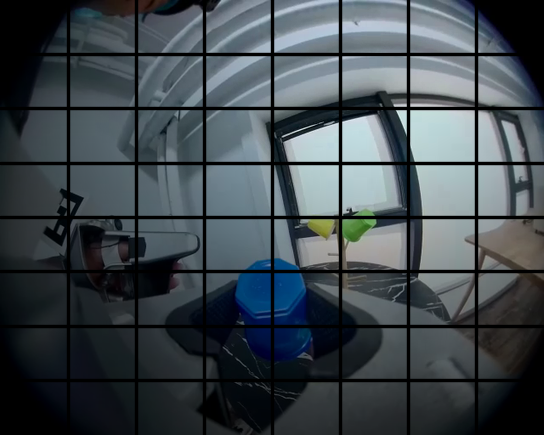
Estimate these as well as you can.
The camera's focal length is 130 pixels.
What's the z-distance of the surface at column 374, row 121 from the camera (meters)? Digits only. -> 0.661
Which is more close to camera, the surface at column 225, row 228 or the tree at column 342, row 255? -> tree at column 342, row 255
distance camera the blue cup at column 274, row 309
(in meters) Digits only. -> 0.068
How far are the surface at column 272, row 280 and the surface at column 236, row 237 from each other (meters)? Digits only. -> 0.808
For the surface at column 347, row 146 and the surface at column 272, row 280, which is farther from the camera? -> surface at column 347, row 146
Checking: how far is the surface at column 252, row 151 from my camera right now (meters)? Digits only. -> 0.697
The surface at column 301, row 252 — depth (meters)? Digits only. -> 1.009
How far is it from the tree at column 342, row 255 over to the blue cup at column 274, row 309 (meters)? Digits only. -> 0.360
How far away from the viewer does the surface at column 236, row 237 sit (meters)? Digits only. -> 0.850
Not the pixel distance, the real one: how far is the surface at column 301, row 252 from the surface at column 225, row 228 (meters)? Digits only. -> 0.616
